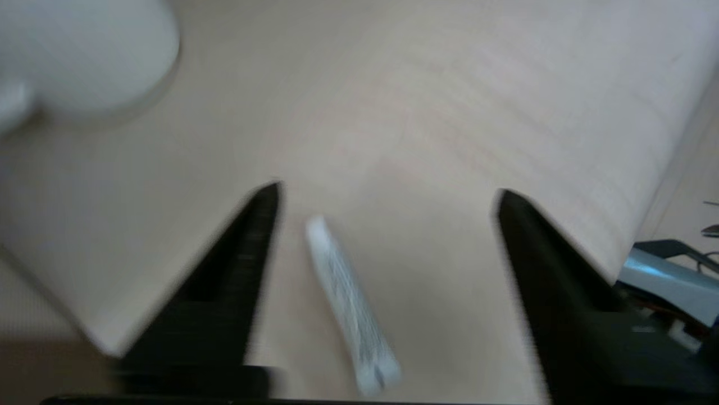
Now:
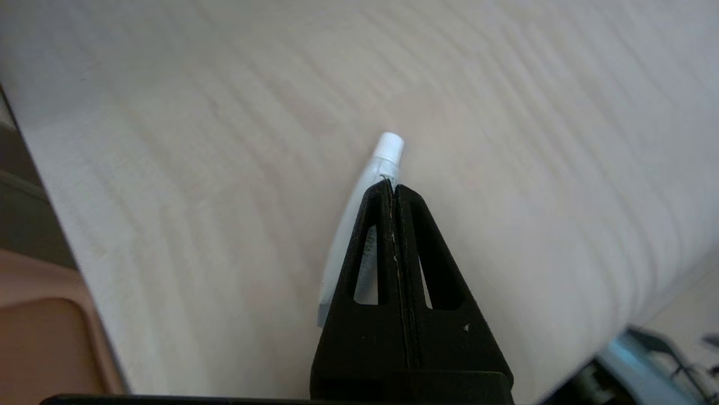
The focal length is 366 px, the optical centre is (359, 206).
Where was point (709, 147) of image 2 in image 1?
[612, 105]
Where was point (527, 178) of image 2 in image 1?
[487, 193]
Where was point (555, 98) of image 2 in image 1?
[482, 119]
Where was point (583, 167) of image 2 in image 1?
[525, 165]
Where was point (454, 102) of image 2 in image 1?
[407, 158]
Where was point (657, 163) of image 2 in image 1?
[579, 136]
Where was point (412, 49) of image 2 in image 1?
[358, 130]
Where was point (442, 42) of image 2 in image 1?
[379, 114]
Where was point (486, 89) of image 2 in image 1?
[427, 136]
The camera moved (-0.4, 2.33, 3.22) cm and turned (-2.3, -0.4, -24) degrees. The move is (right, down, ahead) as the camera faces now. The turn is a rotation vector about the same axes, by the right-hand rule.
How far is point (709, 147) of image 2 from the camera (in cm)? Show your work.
In image 1: (612, 105)
Lens distortion: small
Corrected for the turn = (612, 105) rotated by (2.3, 0.4, 24) degrees = (640, 203)
Shift in x = 640 - 709 = -69 px
Pixels from centre = 640 - 359 = 281 px
Depth = (focal length × move right - pixels from centre × move ahead) / shift = (366 × (-0.4) - 281 × 3.22) / (-69) = (-146.4 - 904.82) / (-69) = -1051.22 / (-69) = 15.2 cm
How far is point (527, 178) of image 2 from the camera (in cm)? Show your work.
In image 1: (487, 193)
Lens distortion: small
Corrected for the turn = (487, 193) rotated by (2.3, 0.4, 24) degrees = (487, 233)
Shift in y = 233 - 178 = 55 px
Pixels from centre = 233 - 206 = 27 px
Depth = (focal length × move down - pixels from centre × move ahead) / shift = (366 × 2.33 - 27 × 3.22) / 55 = (852.78 - 86.94) / 55 = 765.84 / 55 = 13.9 cm
